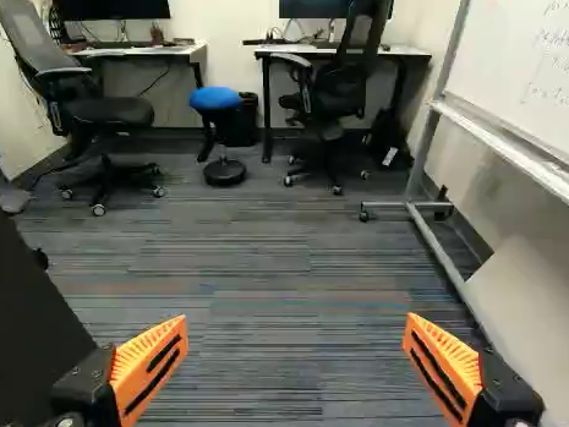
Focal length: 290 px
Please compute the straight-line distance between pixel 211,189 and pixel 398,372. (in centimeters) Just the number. 168.5
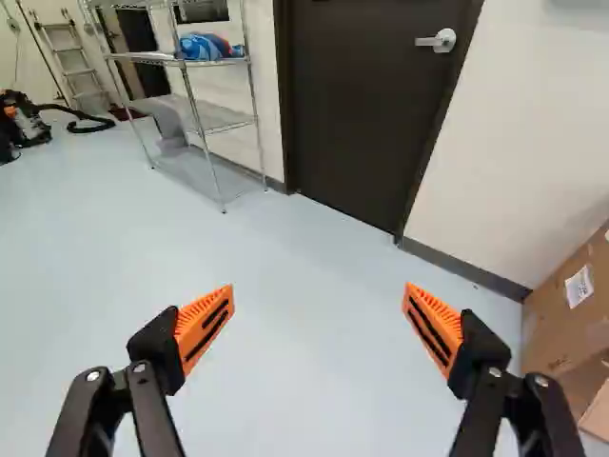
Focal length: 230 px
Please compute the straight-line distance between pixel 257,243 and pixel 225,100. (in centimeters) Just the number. 117.3
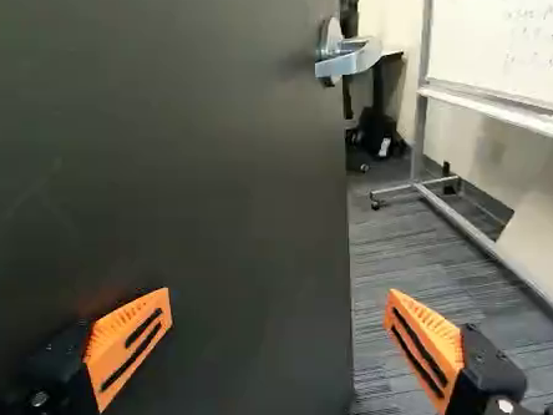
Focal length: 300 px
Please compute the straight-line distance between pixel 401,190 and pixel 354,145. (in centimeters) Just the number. 118.4
